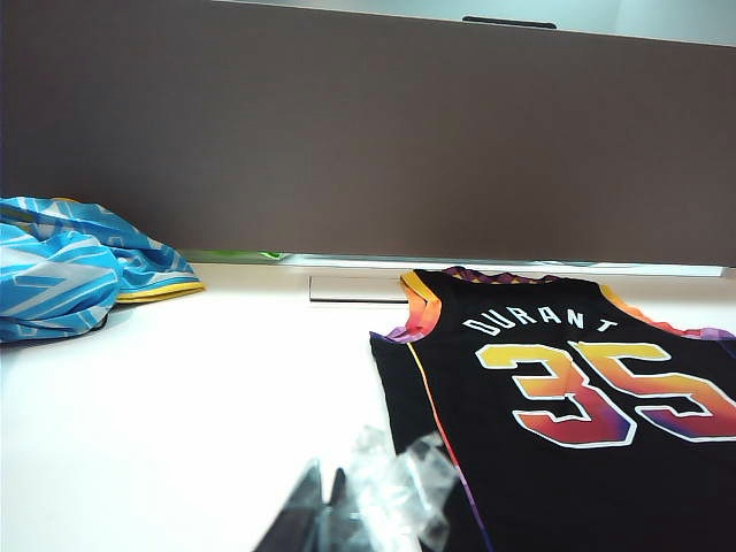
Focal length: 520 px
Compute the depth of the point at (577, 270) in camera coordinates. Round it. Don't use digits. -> eighty-four centimetres
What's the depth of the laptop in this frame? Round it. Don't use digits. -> laptop not found
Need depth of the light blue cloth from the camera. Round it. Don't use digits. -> fifty-two centimetres
